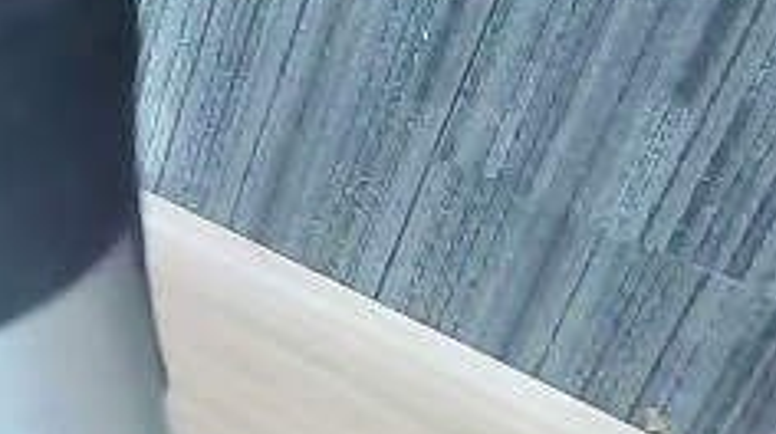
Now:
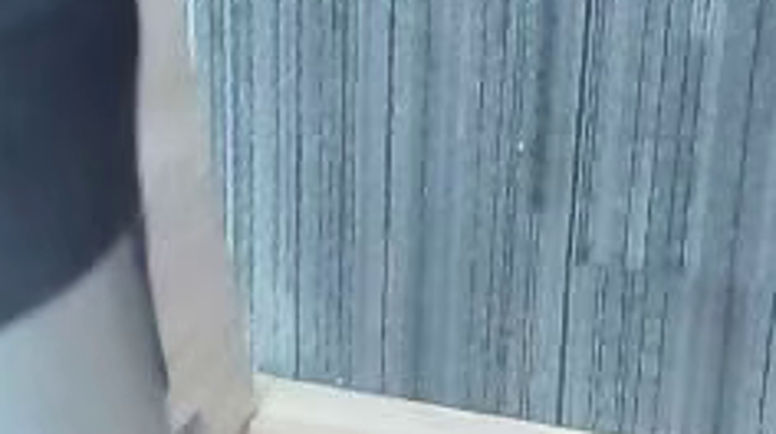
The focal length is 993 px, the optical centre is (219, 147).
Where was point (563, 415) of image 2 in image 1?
[383, 291]
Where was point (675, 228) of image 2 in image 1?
[535, 152]
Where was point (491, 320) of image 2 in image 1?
[347, 189]
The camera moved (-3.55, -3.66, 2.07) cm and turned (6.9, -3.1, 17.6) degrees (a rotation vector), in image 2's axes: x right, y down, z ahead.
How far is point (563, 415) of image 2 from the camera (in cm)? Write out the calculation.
Match in image 1: (383, 291)
Lens distortion: small
Corrected for the turn = (383, 291) rotated by (-6.9, 3.1, -17.6) degrees = (498, 349)
Parallax in y = 349 - 415 = -66 px
Pixels from centre = 349 - 147 = 202 px
Depth = (focal length * move down - pixels from centre * move ahead) / parallax = (993 * (-3.66) - 202 * 2.07) / (-66) = (-3634.38 - 418.14) / (-66) = -4052.52 / (-66) = 61.4 cm
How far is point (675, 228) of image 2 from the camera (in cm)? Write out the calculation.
Match in image 1: (535, 152)
Lens distortion: small
Corrected for the turn = (535, 152) rotated by (-6.9, 3.1, -17.6) degrees = (600, 165)
Parallax in x = 600 - 675 = -75 px
Pixels from centre = 600 - 219 = 381 px
Depth = (focal length * move right - pixels from centre * move ahead) / parallax = (993 * (-3.55) - 381 * 2.07) / (-75) = (-3525.15 - 788.67) / (-75) = -4313.82 / (-75) = 57.5 cm
